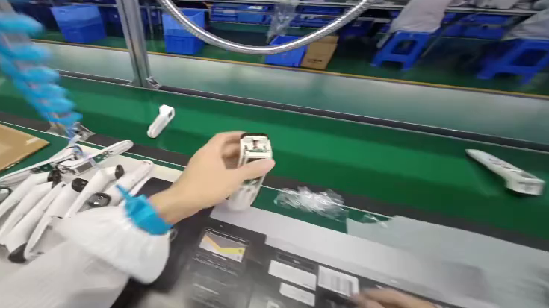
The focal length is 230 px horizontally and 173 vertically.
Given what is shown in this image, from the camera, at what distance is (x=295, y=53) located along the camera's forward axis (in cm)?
277.0

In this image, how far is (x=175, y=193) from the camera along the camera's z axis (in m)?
0.218

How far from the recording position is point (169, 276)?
0.308 metres

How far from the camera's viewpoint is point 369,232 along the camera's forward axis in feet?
1.445

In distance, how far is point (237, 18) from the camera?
4346 millimetres

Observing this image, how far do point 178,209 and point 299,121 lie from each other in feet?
1.696

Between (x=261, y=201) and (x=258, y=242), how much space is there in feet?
0.291

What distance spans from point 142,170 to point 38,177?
0.184m

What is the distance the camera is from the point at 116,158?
41.2 centimetres

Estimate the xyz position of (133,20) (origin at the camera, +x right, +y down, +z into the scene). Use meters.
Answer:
(-0.360, -0.476, 0.503)

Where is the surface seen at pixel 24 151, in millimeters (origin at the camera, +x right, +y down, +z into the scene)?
(-542, -1, 376)

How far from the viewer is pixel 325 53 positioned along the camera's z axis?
2710 millimetres

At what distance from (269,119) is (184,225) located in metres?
0.434

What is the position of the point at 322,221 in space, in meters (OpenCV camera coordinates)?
(0.070, 0.143, 0.439)

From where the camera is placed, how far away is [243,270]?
341 millimetres

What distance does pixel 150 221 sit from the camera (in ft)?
0.660
